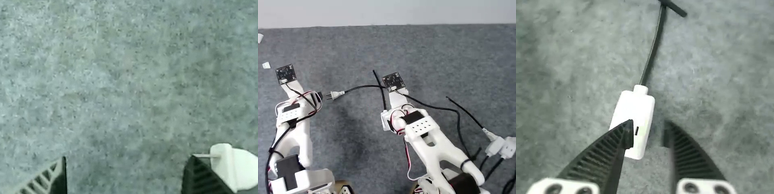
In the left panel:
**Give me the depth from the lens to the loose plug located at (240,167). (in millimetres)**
About 149 millimeters.

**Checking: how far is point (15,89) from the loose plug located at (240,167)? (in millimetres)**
~116 millimeters

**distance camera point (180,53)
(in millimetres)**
Point (180,53) sits about 179 millimeters away.

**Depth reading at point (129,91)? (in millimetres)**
Maybe 168 millimeters.

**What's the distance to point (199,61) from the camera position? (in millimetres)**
Approximately 179 millimeters.

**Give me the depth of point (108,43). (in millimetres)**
Its depth is about 174 millimeters.

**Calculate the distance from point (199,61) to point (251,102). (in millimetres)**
I'd say 36 millimeters.

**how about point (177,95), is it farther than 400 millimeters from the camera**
no

